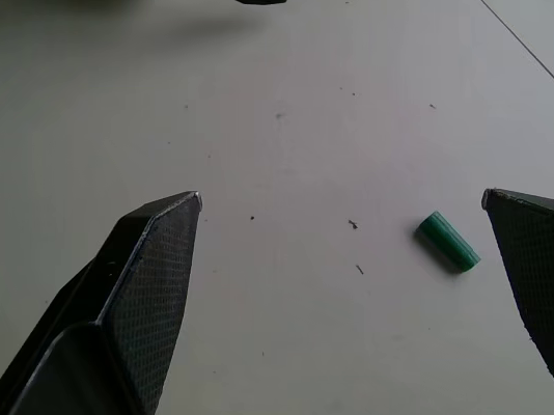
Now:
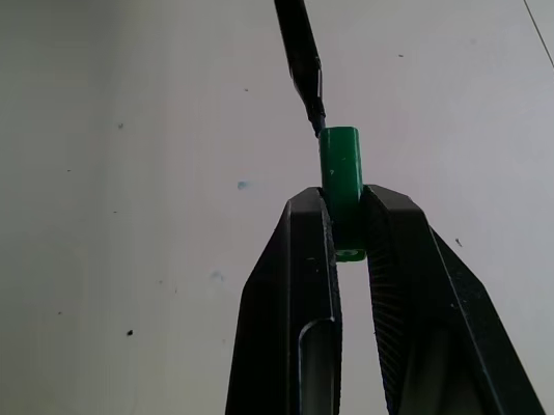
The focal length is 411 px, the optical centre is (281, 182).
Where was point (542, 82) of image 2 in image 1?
out of view
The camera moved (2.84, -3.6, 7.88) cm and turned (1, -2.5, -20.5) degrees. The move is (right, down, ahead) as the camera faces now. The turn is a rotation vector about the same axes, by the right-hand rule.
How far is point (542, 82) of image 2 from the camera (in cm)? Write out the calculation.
In image 1: out of view, so can't triangulate
Estimated depth ≈ 25.3 cm
